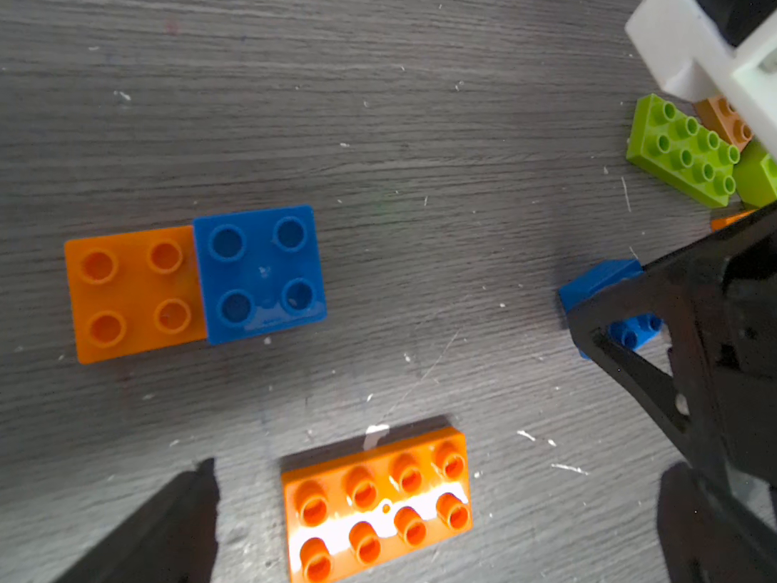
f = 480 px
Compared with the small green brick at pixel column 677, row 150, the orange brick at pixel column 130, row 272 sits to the left in the photo.
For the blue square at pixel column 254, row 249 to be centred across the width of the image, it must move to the right.
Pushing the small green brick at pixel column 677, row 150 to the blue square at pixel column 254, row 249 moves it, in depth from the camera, closer
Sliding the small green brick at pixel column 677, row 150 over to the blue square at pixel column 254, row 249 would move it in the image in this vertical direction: down.
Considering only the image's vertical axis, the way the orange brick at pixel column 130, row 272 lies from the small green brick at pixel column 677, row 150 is down.
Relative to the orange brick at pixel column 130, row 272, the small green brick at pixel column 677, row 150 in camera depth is farther.
